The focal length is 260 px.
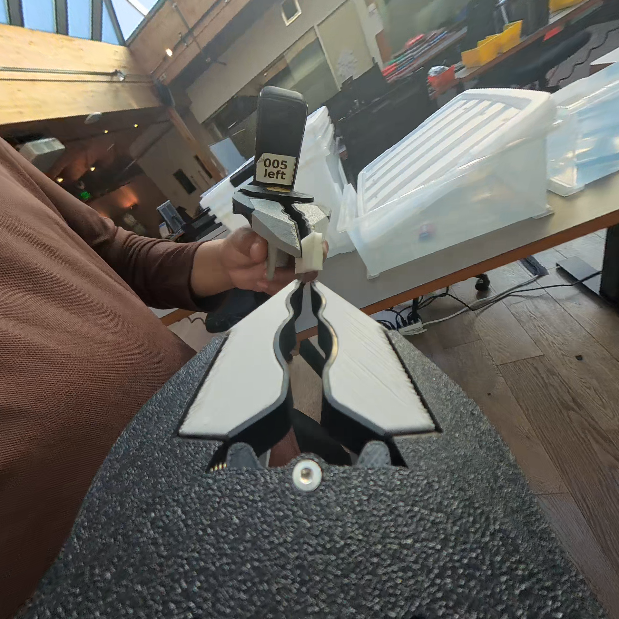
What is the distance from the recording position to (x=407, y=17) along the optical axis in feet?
13.59

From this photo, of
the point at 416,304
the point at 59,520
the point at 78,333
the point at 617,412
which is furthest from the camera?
the point at 416,304

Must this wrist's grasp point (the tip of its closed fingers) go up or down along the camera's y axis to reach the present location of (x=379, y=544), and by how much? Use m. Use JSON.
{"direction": "down", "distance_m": 0.053}

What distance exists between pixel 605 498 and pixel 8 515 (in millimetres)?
1180

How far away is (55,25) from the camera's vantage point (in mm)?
4409

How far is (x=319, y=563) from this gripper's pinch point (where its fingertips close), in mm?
124

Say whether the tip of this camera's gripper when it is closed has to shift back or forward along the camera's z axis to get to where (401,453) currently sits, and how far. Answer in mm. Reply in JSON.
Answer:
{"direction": "back", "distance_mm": 93}

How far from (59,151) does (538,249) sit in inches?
228.76

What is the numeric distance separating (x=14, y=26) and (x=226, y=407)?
6832mm

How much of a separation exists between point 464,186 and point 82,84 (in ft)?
21.77

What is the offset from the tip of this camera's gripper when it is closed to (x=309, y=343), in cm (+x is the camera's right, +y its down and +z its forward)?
(-0.2, 14.8, 88.3)

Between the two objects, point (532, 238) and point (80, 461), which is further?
point (532, 238)

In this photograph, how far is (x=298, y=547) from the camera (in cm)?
4.2

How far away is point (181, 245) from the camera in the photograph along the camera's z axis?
35.4 centimetres

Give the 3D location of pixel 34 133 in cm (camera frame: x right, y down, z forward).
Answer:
(-397.0, -254.5, 375.1)

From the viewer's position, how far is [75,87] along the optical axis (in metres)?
4.22

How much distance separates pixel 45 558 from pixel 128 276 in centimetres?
30.2

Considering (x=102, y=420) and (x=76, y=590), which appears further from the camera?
(x=102, y=420)

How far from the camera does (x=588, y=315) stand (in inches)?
40.47

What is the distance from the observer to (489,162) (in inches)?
19.12

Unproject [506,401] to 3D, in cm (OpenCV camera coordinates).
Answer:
(73.5, 34.5, 97.0)

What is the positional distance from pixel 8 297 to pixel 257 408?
218 millimetres

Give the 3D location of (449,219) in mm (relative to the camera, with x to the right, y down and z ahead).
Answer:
(309, -199, 575)

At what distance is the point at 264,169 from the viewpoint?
270mm

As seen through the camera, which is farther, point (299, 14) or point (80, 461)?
point (299, 14)

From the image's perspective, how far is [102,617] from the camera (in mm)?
36

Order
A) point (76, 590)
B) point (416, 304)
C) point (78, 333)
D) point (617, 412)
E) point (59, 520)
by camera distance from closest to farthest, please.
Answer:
point (76, 590)
point (59, 520)
point (78, 333)
point (617, 412)
point (416, 304)
